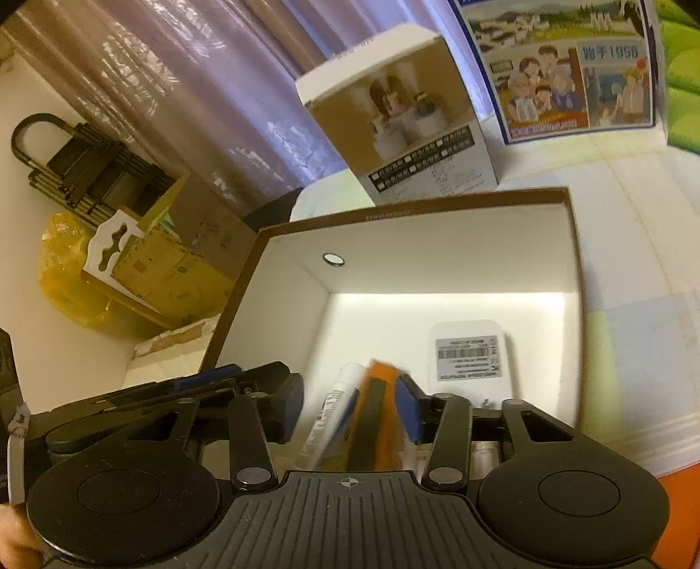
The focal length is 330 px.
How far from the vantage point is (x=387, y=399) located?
239 mm

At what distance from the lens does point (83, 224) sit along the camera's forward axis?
978 millimetres

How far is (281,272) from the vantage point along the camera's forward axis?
0.300m

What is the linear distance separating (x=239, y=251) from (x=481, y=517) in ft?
3.588

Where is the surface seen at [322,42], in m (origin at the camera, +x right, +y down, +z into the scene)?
(-0.103, -0.922, 0.885)

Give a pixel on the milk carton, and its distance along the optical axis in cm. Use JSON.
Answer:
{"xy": [564, 66], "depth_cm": 22.2}

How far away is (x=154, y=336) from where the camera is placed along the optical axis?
1.191m

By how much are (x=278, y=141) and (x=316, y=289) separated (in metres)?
1.227

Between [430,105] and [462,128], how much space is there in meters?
0.040

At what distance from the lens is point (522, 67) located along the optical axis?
243 mm

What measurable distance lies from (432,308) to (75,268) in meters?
1.269

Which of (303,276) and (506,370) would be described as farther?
(303,276)

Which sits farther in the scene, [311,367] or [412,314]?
[311,367]

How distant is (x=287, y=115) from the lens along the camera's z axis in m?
1.195

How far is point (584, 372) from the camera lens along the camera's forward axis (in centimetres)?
10.6

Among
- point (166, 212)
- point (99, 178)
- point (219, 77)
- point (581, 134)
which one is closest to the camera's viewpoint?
point (581, 134)

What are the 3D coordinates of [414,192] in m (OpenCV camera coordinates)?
(0.064, -0.111, 0.315)

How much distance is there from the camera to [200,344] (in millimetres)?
983
